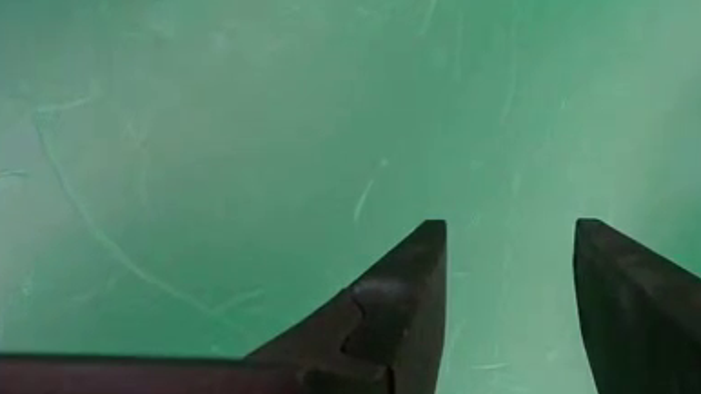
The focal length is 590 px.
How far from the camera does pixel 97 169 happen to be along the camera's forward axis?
0.176m

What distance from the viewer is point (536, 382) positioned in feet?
0.718

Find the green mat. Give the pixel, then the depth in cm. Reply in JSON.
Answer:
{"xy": [507, 293], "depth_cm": 21.8}

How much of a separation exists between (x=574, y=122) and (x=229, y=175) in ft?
0.465

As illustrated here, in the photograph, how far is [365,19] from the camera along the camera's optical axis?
8.20 inches

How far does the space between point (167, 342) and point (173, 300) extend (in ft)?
0.038

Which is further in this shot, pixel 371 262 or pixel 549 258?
pixel 549 258

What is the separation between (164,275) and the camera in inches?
7.08

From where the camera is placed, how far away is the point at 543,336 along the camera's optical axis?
222mm

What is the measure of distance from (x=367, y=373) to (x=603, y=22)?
23.8cm

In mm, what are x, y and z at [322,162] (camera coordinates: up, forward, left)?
(12, 199, 8)

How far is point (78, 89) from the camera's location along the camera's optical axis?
176mm

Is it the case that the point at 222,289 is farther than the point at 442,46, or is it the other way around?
the point at 442,46

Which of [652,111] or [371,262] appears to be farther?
[652,111]

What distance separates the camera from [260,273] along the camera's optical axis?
0.620ft

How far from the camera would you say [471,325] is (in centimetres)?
21.2

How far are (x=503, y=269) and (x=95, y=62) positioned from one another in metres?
0.151

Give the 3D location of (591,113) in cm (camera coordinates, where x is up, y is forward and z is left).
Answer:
(3.6, 24.1, -10.4)
